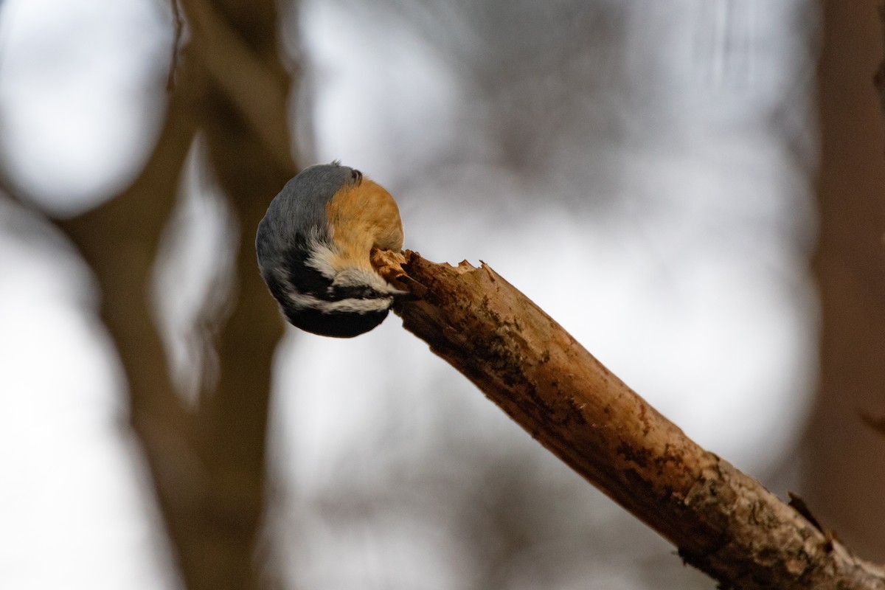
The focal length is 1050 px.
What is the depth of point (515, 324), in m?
0.349
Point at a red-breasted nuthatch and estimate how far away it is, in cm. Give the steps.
Location: (329, 251)
Opposite edges: (327, 164), (331, 335)
Span in the image = sqrt((331 - 327)^2 + (335 - 164)^2) = 171 px
Physical span: about 5.8 cm
Depth = focal length * physical span / span in the image = 1050 * 5.8 / 171 = 35.6 cm
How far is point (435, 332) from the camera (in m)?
0.356
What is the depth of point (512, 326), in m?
0.348
